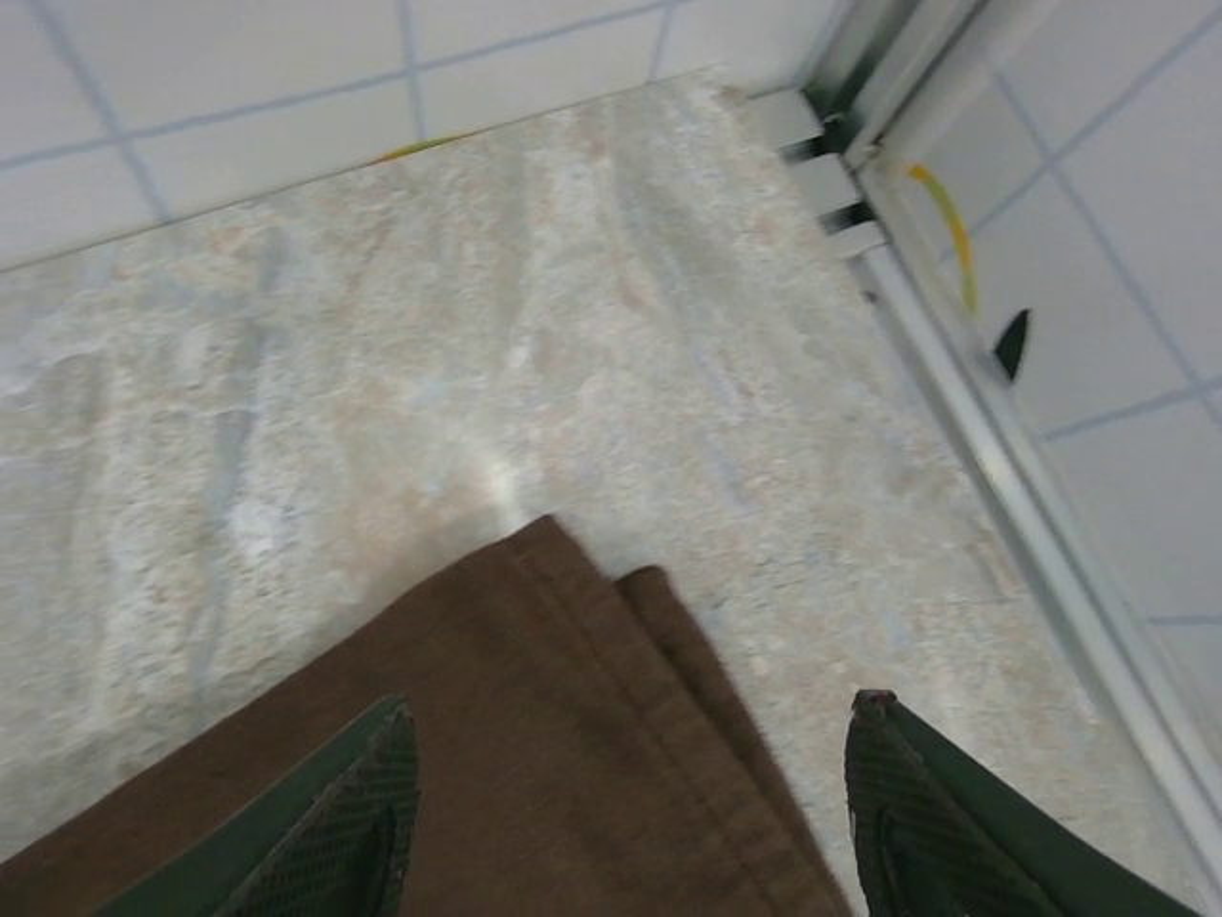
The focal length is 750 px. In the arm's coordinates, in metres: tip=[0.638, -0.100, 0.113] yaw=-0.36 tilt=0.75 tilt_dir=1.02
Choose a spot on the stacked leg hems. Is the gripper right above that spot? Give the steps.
Stacked leg hems: at (631, 631)
Going straight down, the gripper lands at: (563, 708)
Offset right in the picture ≈ 0.017 m
Offset up in the picture ≈ 0.018 m
Picture right, in the arm's axes = (cos(yaw), sin(yaw)) = (cos(-0.36), sin(-0.36)) = (0.936, -0.352)
Picture up, in the arm's axes = (-sin(yaw), cos(yaw)) = (0.352, 0.936)
Move = offset right × picture right + offset up × picture up = 0.017 × (0.936, -0.352) + 0.018 × (0.352, 0.936) = (0.022, 0.011) m
New position = tip + move = (0.638, -0.100) + (0.022, 0.011) = (0.660, -0.089) m
Length of the move = √(0.022² + 0.011²) = 0.025 m
Lined up (within 0.02 m)? 0.025 ≥ 0.02, so no
